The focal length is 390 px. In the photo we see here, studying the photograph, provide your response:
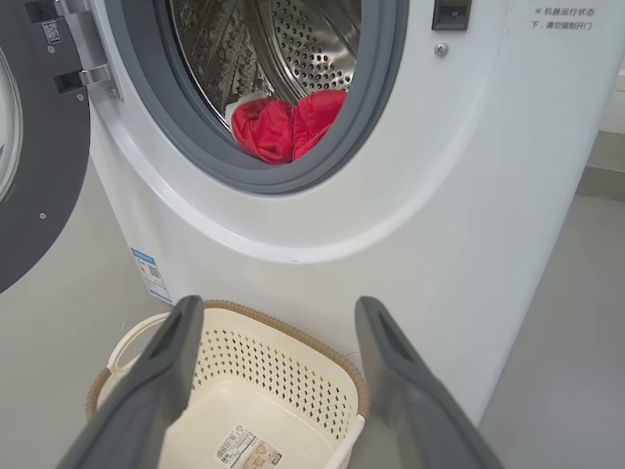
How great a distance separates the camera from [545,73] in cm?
25.2

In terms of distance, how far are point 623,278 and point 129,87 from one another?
36.38 inches

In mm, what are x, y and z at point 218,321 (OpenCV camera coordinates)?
(-142, 130, 552)

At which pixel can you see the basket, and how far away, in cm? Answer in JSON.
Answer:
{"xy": [275, 354], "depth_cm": 52.8}

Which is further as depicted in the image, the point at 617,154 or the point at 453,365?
the point at 617,154

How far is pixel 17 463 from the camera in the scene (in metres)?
0.485

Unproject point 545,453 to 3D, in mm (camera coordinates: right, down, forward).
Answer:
(304, 284, 497)

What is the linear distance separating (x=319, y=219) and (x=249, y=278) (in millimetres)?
152

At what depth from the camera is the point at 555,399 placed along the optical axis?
56.5 centimetres

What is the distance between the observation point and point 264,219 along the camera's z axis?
1.562 ft

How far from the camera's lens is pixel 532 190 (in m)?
0.287

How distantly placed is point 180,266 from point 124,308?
10.40 inches

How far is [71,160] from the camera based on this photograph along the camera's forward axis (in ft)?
1.591

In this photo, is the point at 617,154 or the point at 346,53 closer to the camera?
the point at 346,53

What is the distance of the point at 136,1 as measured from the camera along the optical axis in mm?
444

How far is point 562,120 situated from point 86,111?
19.95 inches

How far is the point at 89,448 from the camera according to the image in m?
0.056

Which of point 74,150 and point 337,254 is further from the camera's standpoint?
point 74,150
